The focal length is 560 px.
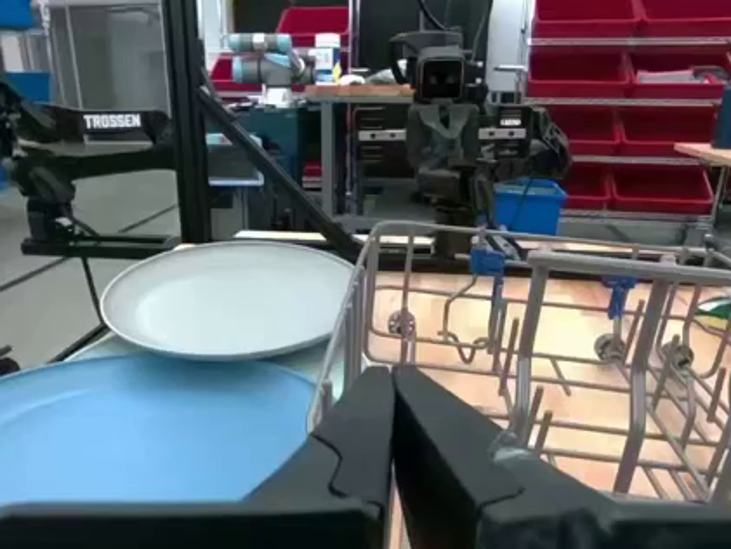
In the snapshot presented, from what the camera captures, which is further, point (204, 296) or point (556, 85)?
point (556, 85)

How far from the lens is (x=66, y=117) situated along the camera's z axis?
0.788m

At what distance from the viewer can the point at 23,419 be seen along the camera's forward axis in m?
0.409

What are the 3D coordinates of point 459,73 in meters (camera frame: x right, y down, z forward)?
(0.095, -0.205, 0.585)

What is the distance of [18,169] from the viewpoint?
2.549 ft

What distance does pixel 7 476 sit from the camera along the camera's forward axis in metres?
0.349

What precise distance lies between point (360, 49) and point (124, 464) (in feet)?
12.778

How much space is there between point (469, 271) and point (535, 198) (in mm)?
1965

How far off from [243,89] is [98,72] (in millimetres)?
2403

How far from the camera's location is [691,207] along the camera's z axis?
11.079 ft

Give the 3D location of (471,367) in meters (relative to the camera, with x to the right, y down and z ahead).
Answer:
(0.093, 0.082, 0.500)

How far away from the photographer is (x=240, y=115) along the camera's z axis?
2.496m

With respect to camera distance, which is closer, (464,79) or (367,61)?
(464,79)

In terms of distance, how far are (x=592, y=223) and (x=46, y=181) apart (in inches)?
129.12

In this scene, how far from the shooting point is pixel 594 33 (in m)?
3.271

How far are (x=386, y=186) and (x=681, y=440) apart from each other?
305.7 centimetres

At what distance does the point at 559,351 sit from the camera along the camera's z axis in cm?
54.4

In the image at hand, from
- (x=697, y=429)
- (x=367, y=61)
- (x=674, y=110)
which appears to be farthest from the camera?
(x=367, y=61)

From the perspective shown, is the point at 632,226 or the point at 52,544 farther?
the point at 632,226

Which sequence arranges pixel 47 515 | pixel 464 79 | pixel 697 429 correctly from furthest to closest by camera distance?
pixel 464 79, pixel 697 429, pixel 47 515

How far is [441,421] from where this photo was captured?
0.079 metres

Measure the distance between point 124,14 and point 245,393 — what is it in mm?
4885

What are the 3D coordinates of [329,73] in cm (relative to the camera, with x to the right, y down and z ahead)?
(-16.6, -89.1, 251.2)
